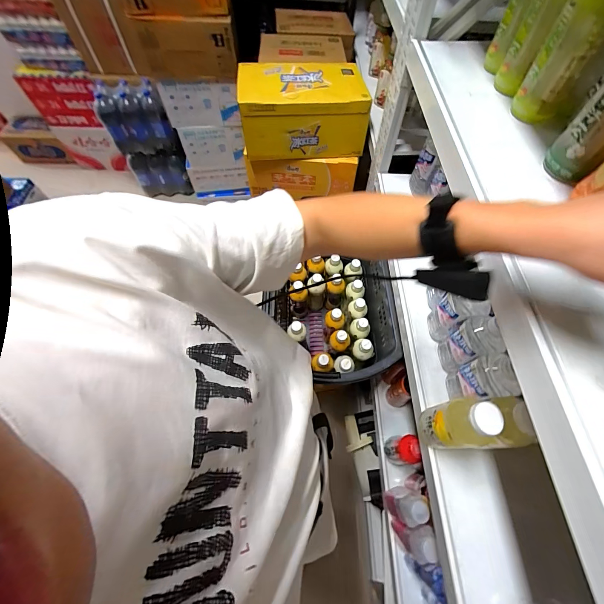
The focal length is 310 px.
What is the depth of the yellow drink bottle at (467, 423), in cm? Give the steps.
Opposite edges: (419, 423), (505, 423)
Real size ≈ 13.6 cm
Apparent size = 505 - 419 = 86 px
Distance from the camera = focal length × real size / apparent size = 310 × 13.6 / 86 = 49.0 cm
